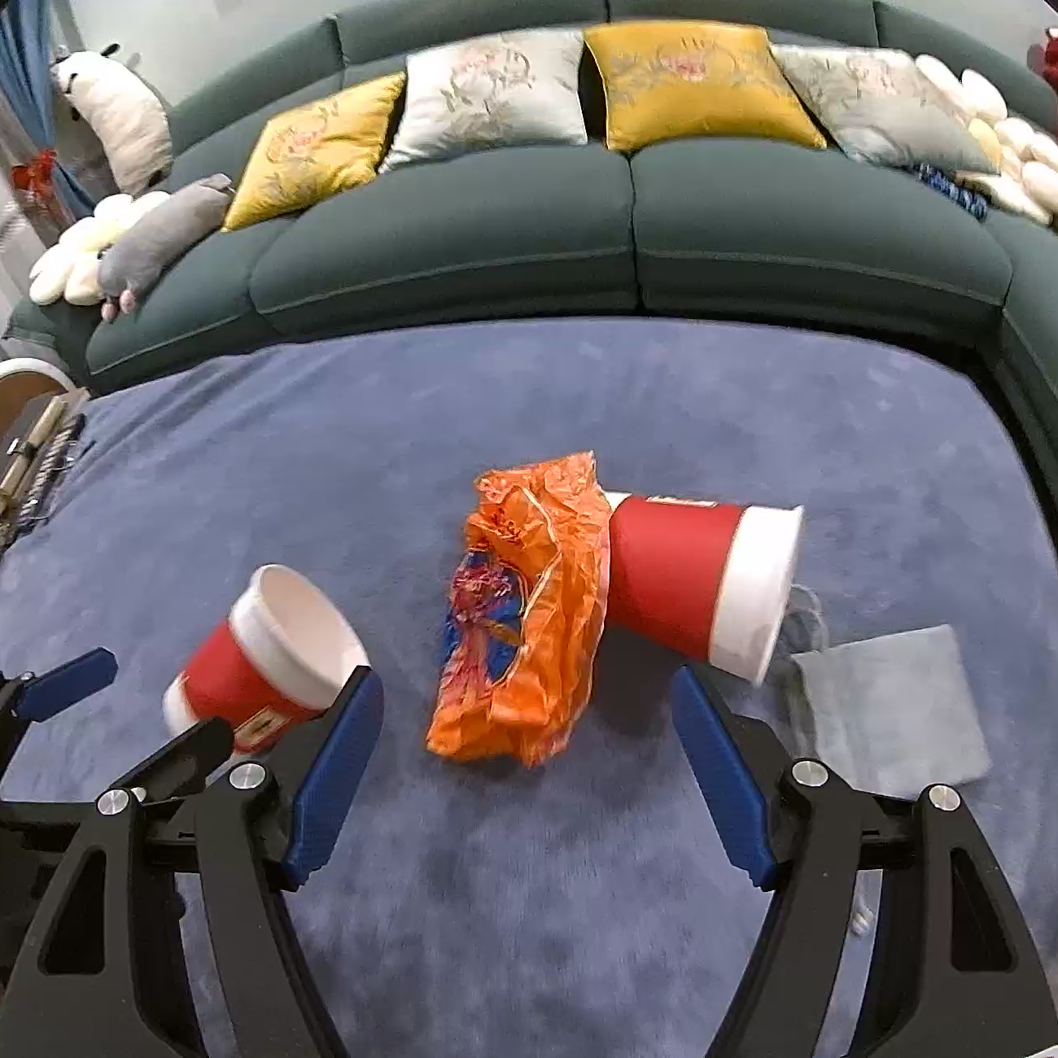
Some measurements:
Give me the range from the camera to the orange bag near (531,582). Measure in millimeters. Its depth is about 178 mm.
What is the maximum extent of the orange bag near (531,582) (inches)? Maybe 4.8 in.
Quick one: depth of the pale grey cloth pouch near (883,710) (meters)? 0.168 m.
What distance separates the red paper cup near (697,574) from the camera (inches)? Its depth is about 6.4 in.
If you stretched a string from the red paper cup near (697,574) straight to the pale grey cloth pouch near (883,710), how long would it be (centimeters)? My estimate is 11.3 cm.
